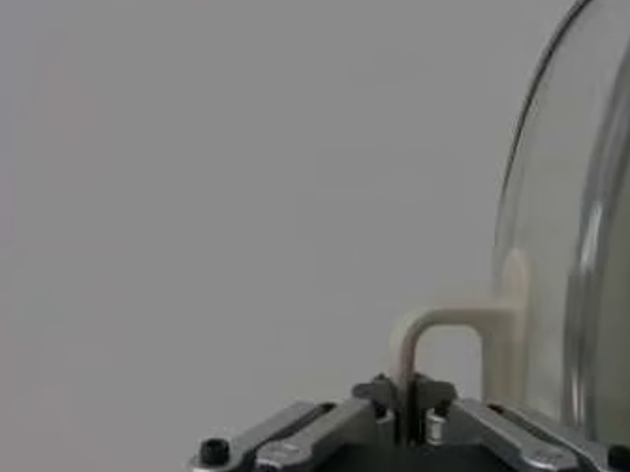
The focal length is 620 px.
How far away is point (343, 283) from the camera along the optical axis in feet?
1.65

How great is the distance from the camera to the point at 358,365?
0.51 m

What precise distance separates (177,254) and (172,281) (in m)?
0.02

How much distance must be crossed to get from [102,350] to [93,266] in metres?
0.07

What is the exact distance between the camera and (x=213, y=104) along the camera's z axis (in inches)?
19.88

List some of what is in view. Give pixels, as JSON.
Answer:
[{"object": "glass", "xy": [600, 224]}]

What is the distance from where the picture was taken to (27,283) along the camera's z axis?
52.4 cm

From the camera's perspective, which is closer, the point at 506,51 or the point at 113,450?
the point at 506,51

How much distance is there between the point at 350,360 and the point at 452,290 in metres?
0.10

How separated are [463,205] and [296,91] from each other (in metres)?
0.16

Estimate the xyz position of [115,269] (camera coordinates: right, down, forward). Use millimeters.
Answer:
(-161, 27, 522)

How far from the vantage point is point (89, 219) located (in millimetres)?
518

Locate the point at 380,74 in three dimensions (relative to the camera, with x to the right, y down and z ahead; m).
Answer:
(0.054, -0.129, 0.491)

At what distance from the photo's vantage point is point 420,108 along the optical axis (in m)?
0.49

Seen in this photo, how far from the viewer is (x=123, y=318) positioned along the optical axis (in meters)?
0.52

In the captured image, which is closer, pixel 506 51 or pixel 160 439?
pixel 506 51

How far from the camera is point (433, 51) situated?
0.48 m
